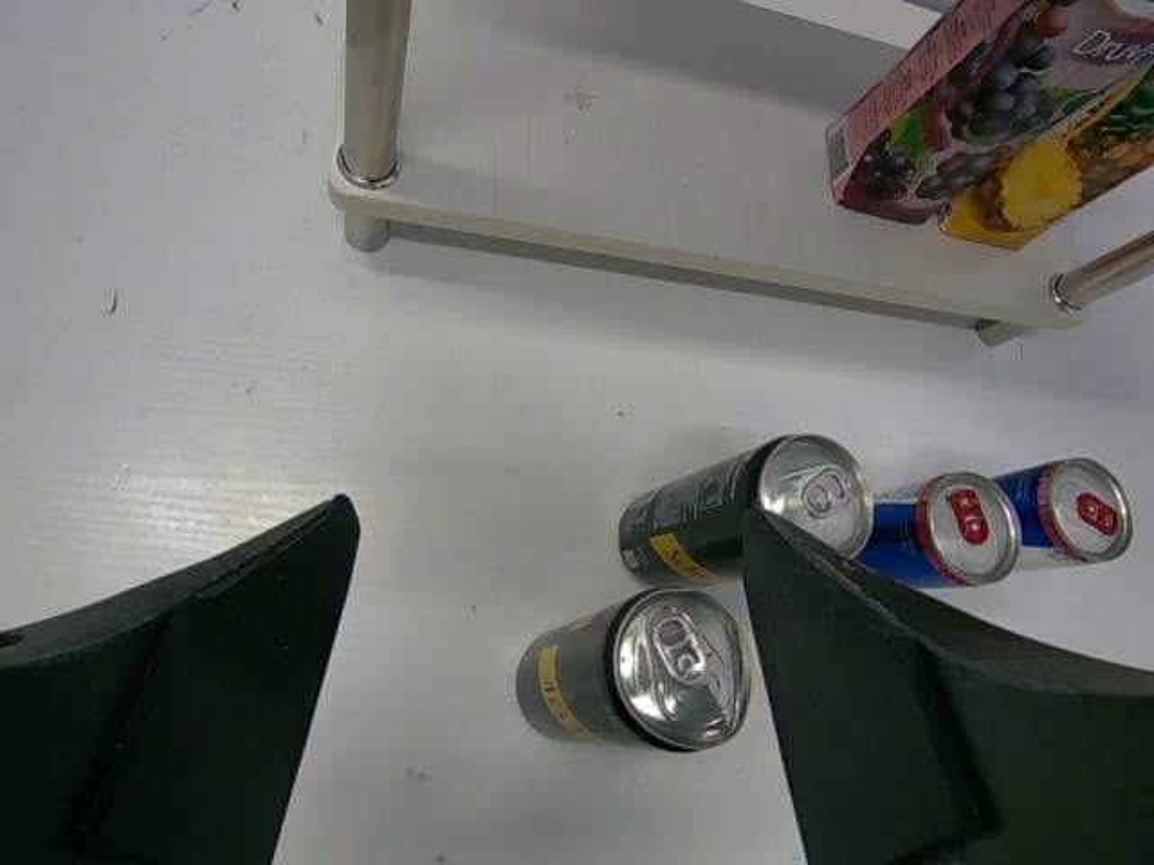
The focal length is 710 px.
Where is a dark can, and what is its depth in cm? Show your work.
Pixel: (642, 674)
Edge pixels: (632, 599), (632, 745)
Span in the image = 745 - 599 = 146 px
Real span ≈ 4.9 cm
Distance from the camera = focal length · real span / span in the image = 710 · 4.9 / 146 = 23.8 cm
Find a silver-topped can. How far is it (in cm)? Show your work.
Pixel: (1071, 505)
Edge pixels: (1053, 461), (1080, 562)
Span in the image = √((1080 - 1053)² + (562 - 461)²) = 105 px
Real span ≈ 4.9 cm
Distance from the camera = focal length · real span / span in the image = 710 · 4.9 / 105 = 33.1 cm
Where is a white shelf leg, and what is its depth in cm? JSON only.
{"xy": [1120, 269], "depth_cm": 43.6}
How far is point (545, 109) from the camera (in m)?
0.391
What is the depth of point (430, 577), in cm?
36.9
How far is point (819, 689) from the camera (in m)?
0.104
